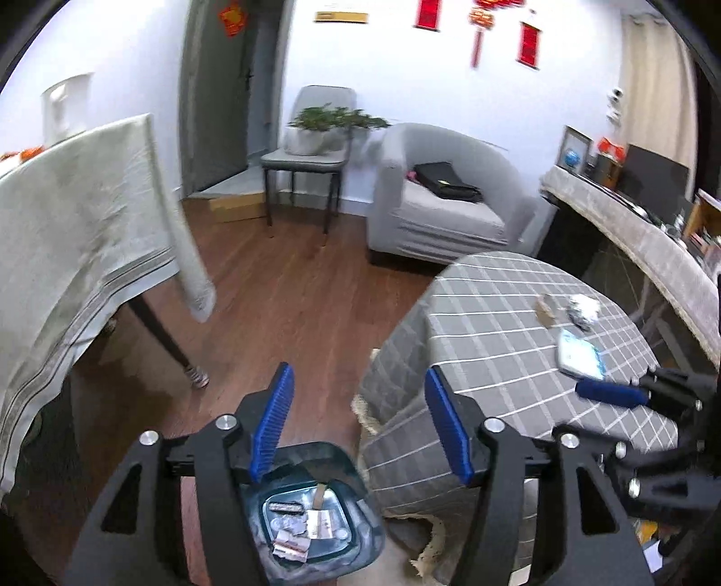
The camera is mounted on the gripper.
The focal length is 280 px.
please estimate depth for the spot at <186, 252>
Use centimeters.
44 centimeters

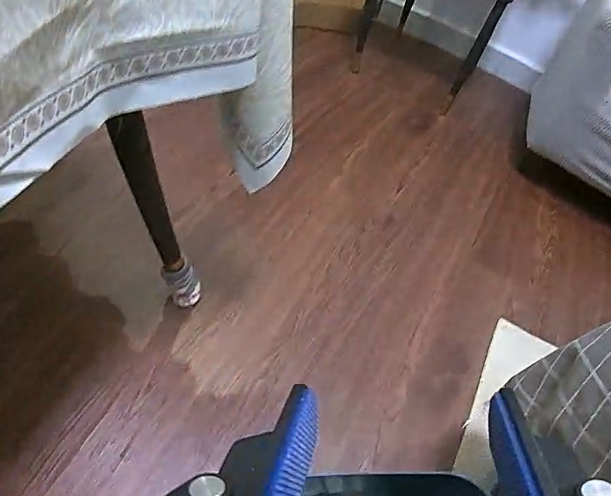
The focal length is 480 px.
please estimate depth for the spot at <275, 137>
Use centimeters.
49 centimeters

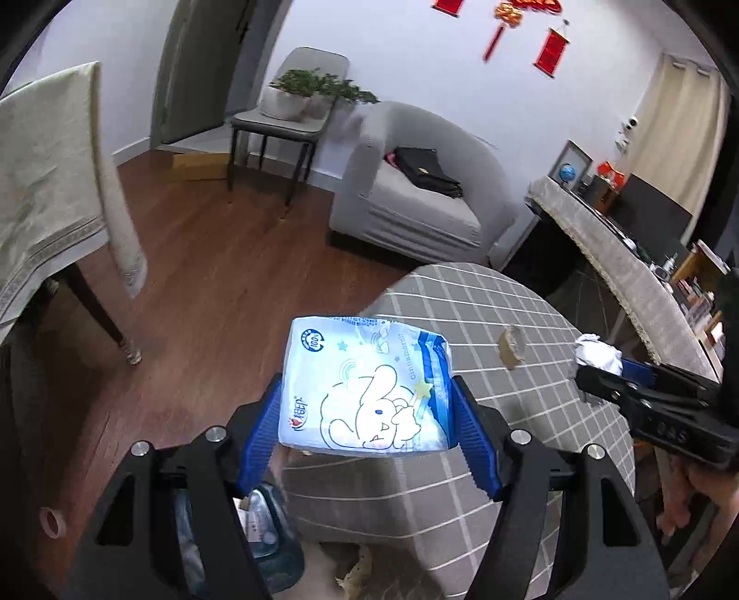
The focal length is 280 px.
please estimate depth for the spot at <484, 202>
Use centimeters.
109 centimeters

